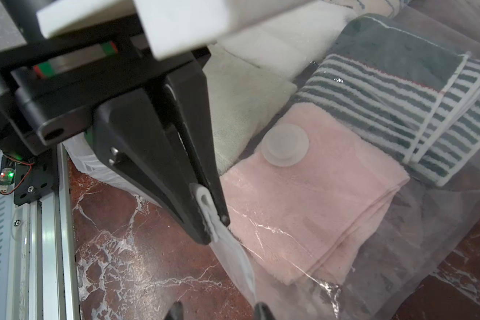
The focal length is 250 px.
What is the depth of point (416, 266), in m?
0.247
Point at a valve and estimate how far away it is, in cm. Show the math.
Location: (285, 145)
Edges: (270, 163), (300, 127)
Apparent size = √((300 - 270)² + (163 - 127)²) = 47 px
Physical size ≈ 5.9 cm
Distance = focal length × physical size / apparent size = 250 × 5.9 / 47 = 31.4 cm
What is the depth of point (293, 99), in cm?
33.6
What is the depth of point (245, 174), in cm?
28.8
